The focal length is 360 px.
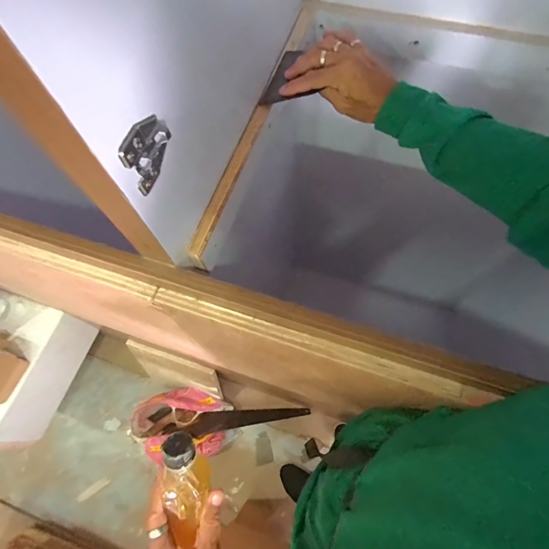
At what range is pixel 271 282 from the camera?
1.276 m

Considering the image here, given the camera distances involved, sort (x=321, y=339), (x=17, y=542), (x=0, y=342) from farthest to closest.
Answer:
(x=17, y=542)
(x=0, y=342)
(x=321, y=339)

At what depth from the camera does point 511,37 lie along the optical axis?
494 millimetres

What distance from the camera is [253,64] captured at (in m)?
0.630

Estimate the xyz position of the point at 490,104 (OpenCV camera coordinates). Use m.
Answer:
(0.350, -0.277, 0.580)

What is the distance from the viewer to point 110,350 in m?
1.491

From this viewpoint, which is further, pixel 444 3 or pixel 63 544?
pixel 63 544

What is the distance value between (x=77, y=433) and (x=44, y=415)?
0.155 m

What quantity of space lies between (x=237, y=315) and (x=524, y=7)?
59.2 cm

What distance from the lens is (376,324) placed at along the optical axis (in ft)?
4.065

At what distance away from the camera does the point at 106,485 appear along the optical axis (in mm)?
1288

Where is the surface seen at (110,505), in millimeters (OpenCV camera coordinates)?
(-584, 821, 1267)

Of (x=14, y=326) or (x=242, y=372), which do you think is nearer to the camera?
(x=14, y=326)

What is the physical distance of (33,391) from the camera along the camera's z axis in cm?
132.9

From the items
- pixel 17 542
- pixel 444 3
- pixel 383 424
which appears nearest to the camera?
pixel 383 424

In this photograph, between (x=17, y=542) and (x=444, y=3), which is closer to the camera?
(x=444, y=3)

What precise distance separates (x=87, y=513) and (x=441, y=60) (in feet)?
5.350

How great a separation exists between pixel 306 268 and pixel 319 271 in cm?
4.8

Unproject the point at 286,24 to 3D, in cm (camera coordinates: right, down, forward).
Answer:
(2.0, -41.3, 58.9)

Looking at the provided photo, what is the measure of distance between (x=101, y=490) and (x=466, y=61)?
63.47 inches

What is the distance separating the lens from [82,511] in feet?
4.074

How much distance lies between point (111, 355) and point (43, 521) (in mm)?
592

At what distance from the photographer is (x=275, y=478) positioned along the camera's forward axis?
124.7 cm
